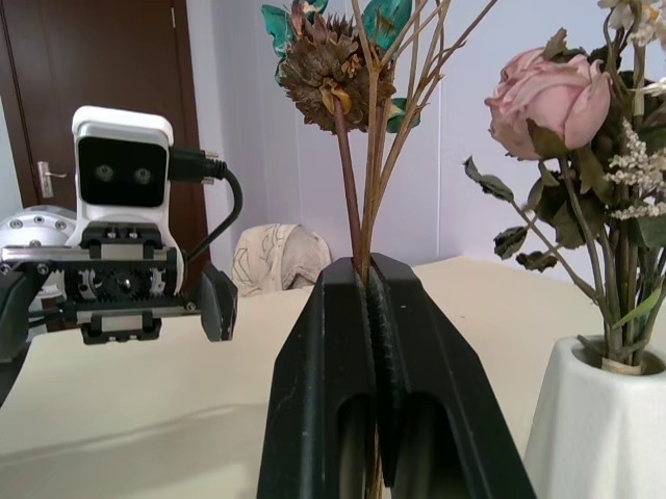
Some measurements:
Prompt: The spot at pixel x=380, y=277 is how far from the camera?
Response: ~8.1 centimeters.

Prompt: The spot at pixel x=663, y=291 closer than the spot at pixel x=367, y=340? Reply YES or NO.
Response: NO.

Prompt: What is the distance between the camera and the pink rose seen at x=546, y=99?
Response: ~14.7 centimeters.

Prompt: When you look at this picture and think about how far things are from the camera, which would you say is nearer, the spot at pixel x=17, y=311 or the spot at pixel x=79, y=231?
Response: The spot at pixel x=17, y=311.

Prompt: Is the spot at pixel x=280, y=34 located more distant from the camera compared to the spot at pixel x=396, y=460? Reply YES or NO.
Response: YES.

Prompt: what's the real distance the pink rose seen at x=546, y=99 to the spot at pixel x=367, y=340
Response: ~12.9 centimeters.

